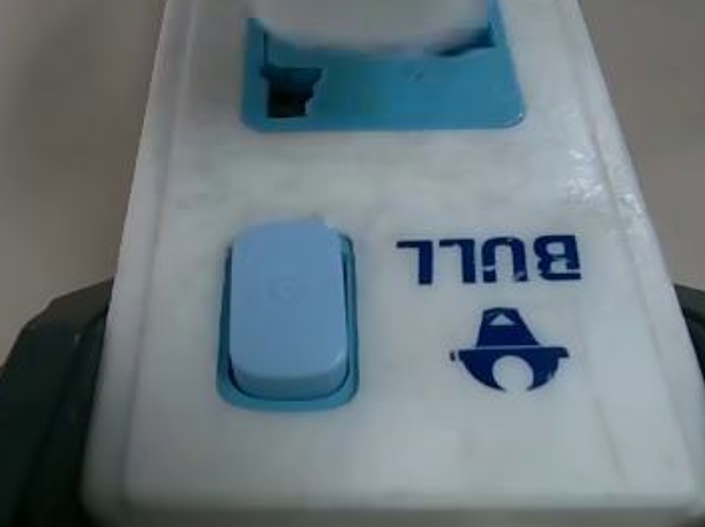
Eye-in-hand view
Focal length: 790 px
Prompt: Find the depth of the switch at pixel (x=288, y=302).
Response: I'd say 7.5 centimeters.

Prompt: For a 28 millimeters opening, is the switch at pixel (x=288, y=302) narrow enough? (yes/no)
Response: Yes

